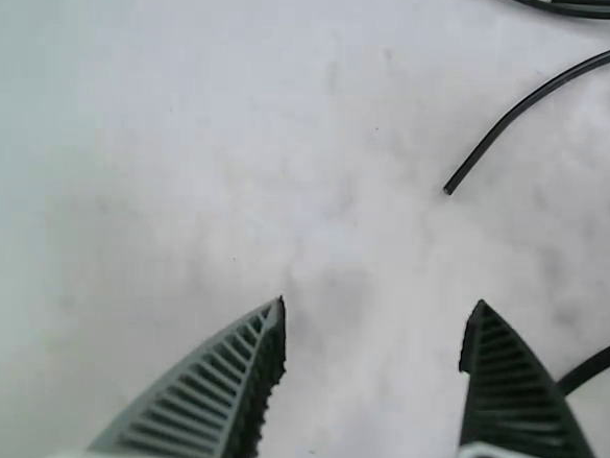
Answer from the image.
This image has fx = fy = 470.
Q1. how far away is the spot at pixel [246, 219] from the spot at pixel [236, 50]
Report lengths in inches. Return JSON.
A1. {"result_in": 2.5}

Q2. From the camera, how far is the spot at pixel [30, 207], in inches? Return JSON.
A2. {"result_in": 7.1}

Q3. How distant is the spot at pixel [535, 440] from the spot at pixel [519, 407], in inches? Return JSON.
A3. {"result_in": 0.3}

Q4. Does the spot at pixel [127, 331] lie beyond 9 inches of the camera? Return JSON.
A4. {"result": false}

